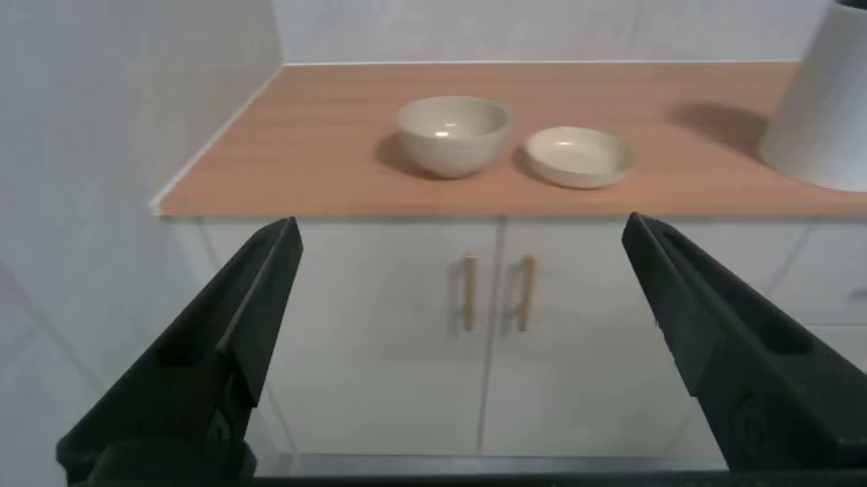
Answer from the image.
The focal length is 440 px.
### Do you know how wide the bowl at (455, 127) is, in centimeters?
12.3cm or so.

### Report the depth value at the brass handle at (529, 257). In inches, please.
It's 22.9in away.

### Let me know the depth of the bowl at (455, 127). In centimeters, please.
Maybe 61.2cm.

